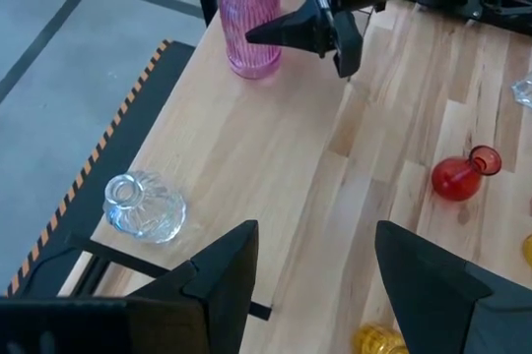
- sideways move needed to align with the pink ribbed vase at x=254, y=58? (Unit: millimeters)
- Maybe 55 mm to the left.
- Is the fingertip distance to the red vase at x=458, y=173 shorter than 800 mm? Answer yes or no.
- Yes
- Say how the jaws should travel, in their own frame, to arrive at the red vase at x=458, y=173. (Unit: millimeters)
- Move the gripper 225 mm to the right, 91 mm down and 333 mm forward.
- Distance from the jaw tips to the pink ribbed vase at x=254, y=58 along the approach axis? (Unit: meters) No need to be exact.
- Around 0.29 m forward.
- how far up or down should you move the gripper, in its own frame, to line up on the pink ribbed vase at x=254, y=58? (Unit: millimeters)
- Shift 62 mm up.
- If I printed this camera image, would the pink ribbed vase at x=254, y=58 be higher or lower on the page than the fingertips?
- In the camera image, the pink ribbed vase at x=254, y=58 appears higher than the fingertips.
